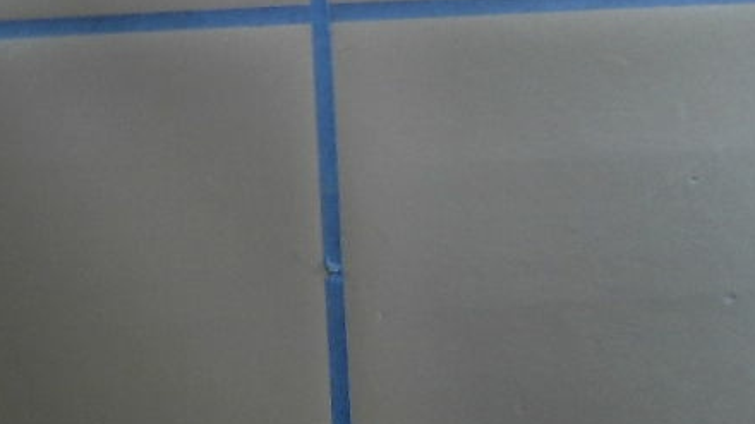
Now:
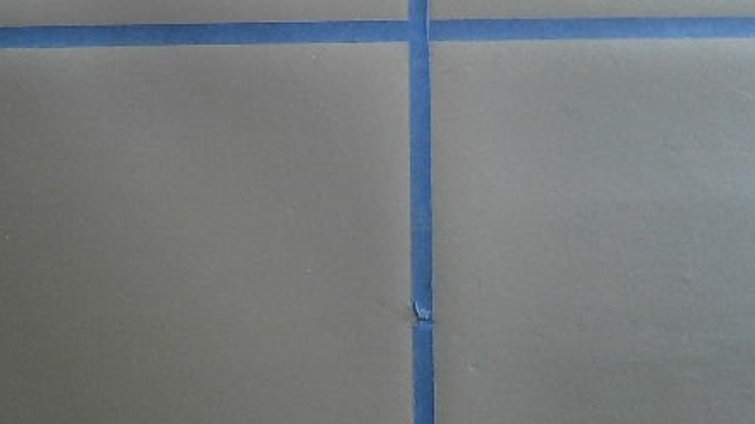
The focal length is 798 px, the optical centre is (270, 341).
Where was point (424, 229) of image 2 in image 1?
[332, 191]
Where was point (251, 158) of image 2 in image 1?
[172, 133]
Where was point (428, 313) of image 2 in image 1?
[338, 267]
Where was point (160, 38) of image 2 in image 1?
[87, 28]
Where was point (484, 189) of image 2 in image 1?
[385, 154]
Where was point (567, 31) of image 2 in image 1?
[454, 9]
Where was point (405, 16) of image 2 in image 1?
[307, 1]
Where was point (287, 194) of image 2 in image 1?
[206, 164]
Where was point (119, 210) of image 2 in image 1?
[54, 183]
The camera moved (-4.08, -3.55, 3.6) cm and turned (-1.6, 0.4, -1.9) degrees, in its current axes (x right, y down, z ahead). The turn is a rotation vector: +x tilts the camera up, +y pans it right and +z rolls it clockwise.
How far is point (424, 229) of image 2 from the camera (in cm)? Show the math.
In image 1: (332, 191)
Lens distortion: small
With the camera's turn undone = (332, 191) rotated by (1.6, -0.4, 1.9) degrees = (332, 170)
Disparity in x = 332 - 424 = -92 px
Pixels from centre = 332 - 270 = 62 px
Depth = (focal length × move right - pixels from centre × move ahead) / disparity = (798 × (-4.08) - 62 × 3.6) / (-92) = (-3255.84 - 223.2) / (-92) = -3479.04 / (-92) = 37.8 cm
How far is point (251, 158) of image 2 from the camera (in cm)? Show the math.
In image 1: (172, 133)
Lens distortion: small
With the camera's turn undone = (172, 133) rotated by (1.6, -0.4, 1.9) degrees = (173, 106)
Disparity in x = 173 - 251 = -78 px
Pixels from centre = 173 - 270 = -97 px
Depth = (focal length × move right - pixels from centre × move ahead) / disparity = (798 × (-4.08) - (-97) × 3.6) / (-78) = (-3255.84 - (-349.2)) / (-78) = -2906.64 / (-78) = 37.3 cm
